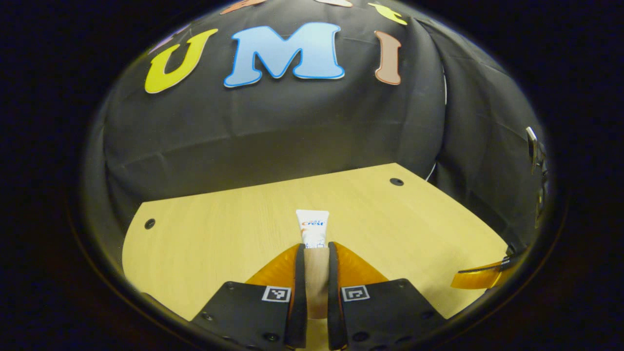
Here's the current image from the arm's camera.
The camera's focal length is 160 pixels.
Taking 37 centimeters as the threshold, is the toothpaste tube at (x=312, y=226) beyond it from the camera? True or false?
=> false
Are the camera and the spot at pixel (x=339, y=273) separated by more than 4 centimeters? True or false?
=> true
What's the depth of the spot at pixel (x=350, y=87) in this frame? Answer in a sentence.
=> The scene depth at the spot at pixel (x=350, y=87) is 46.9 centimeters.
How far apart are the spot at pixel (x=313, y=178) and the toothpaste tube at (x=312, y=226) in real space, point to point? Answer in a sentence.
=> Between the spot at pixel (x=313, y=178) and the toothpaste tube at (x=312, y=226), the distance is 44.2 centimeters.
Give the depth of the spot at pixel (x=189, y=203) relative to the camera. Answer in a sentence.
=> The distance between the lens and the spot at pixel (x=189, y=203) is 43.7 centimeters.
